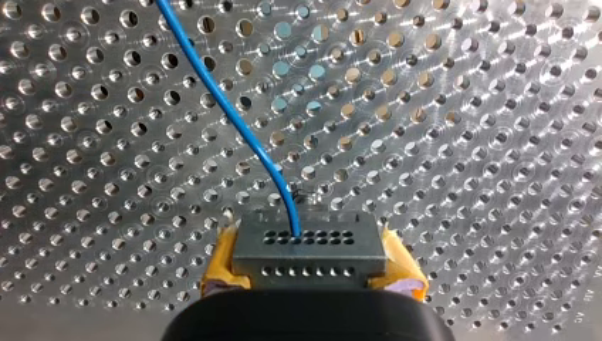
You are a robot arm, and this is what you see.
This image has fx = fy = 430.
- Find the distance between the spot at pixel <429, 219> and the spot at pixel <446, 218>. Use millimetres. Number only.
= 11
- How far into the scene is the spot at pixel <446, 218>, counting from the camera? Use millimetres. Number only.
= 276
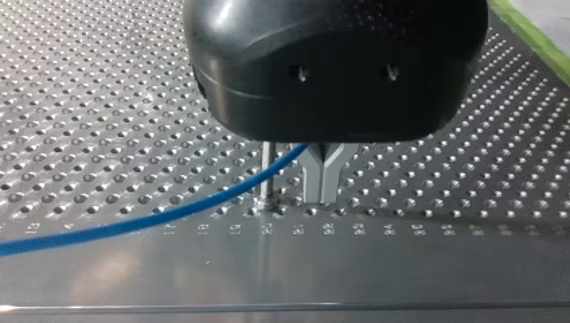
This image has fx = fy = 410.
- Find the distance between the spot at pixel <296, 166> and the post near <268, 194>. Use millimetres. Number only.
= 47
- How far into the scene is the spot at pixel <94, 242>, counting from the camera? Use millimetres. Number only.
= 241
